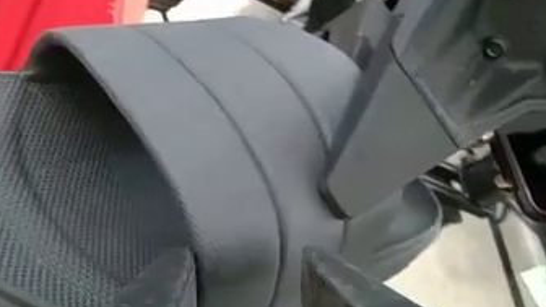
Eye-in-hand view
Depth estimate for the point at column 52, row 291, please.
10.1 centimeters
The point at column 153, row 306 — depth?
7.4 centimeters
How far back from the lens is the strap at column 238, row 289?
11.2 centimeters
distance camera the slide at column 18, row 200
11.4 centimeters
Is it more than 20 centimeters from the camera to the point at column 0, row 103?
no
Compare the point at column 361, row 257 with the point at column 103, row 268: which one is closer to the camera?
the point at column 103, row 268
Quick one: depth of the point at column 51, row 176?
12.4 centimeters
